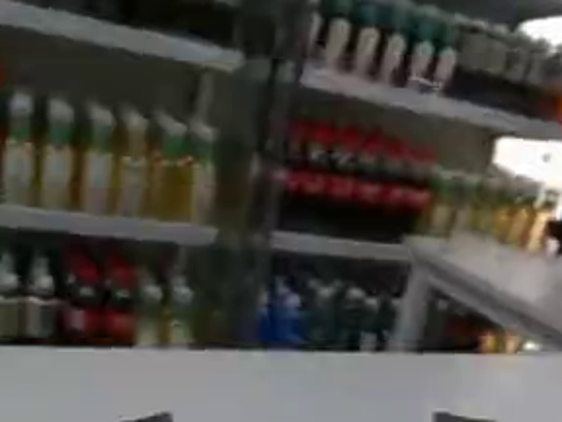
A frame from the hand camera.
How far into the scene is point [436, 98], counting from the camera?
1.5 m
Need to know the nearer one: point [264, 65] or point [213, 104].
point [264, 65]
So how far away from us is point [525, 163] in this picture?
1.9 m
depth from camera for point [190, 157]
1.3 m
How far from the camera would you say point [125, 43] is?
1.2 m
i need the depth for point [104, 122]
1.2 m
